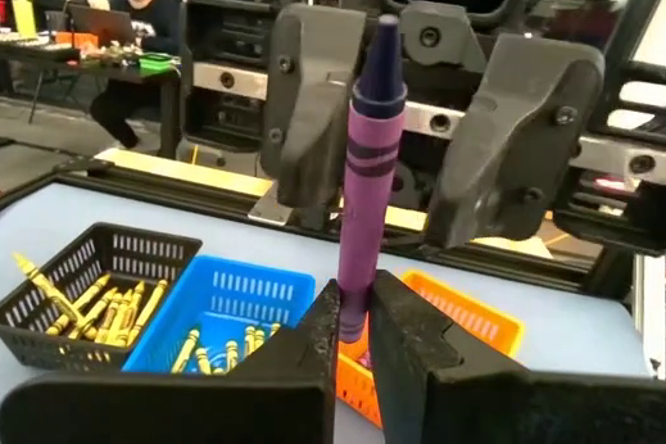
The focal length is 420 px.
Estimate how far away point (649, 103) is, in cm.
12.8
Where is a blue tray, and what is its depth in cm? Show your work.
Pixel: (231, 295)
Edges: (217, 365), (222, 259)
Size in the image = sqrt((222 - 217)**2 + (365 - 259)**2) = 106 px
Actual size ~ 9.2 cm
Distance = focal length * actual size / size in the image = 420 * 9.2 / 106 = 36.5 cm
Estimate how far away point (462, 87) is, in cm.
13.9
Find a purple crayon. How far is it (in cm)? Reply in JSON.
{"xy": [379, 90], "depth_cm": 6.4}
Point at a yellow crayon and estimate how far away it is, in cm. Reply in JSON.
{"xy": [99, 284], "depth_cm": 39.7}
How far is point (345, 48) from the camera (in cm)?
12.3
